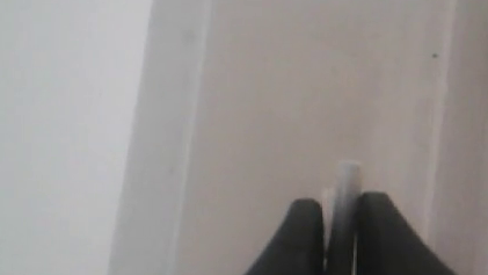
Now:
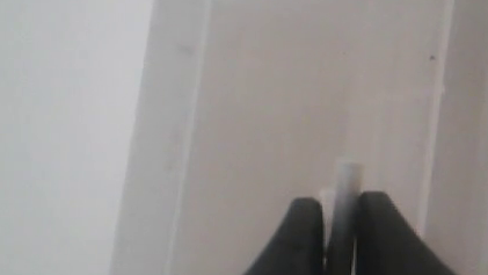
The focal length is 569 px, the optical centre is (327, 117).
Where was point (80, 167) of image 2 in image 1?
[78, 173]
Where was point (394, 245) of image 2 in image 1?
on the gripper
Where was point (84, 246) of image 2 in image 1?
[81, 263]
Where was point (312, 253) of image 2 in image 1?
on the gripper
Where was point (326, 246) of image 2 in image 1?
on the gripper
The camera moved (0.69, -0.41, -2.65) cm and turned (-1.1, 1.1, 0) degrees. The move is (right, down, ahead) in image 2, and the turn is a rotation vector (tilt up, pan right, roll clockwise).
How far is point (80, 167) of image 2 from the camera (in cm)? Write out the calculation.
In image 1: (78, 173)
Lens distortion: small
With the camera's turn undone = (78, 173) rotated by (1.1, -1.1, 0) degrees = (65, 162)
Parallax in x = 65 - 80 = -15 px
Pixels from centre = 65 - 327 = -262 px
Depth = (focal length * move right - pixels from centre * move ahead) / parallax = (569 * 0.69 - (-262) * (-2.65)) / (-15) = (392.61 - 694.3) / (-15) = -301.69 / (-15) = 20.1 cm
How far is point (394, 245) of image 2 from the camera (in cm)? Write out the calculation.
In image 1: it moves with the camera, so can't triangulate
Depth by eye: about 9.3 cm
